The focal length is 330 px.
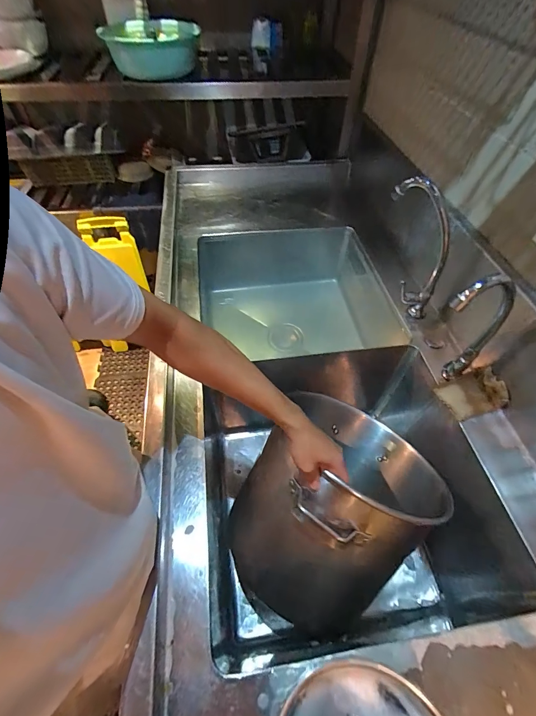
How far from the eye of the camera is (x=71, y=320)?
0.300 m

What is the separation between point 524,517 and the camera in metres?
0.561

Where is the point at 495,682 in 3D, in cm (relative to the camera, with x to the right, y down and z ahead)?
(30.2, 43.1, 43.7)

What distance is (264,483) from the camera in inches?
27.28

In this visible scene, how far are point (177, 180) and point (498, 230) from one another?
40.73 inches

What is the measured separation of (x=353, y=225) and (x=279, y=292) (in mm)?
357

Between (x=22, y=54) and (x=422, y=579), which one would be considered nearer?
(x=422, y=579)

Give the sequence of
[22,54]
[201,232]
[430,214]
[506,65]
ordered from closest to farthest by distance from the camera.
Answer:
[506,65]
[430,214]
[201,232]
[22,54]

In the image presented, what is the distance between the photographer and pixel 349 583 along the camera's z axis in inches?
23.24

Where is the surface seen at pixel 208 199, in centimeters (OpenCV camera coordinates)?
(-22.2, -59.6, 123.4)

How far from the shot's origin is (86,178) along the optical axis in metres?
1.573

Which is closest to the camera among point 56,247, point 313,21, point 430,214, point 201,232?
point 56,247

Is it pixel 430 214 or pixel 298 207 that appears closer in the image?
pixel 430 214

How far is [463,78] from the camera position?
2.520 feet

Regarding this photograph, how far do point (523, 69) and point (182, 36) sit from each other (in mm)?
1078

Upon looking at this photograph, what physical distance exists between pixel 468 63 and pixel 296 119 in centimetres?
77.6

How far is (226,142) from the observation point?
62.41 inches

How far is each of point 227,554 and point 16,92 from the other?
5.579 ft

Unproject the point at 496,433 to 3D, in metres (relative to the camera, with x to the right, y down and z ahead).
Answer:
(0.457, 0.152, 0.657)

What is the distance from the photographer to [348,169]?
1.266 m

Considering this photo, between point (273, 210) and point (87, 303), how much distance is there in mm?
995

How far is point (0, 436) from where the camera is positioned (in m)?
0.211
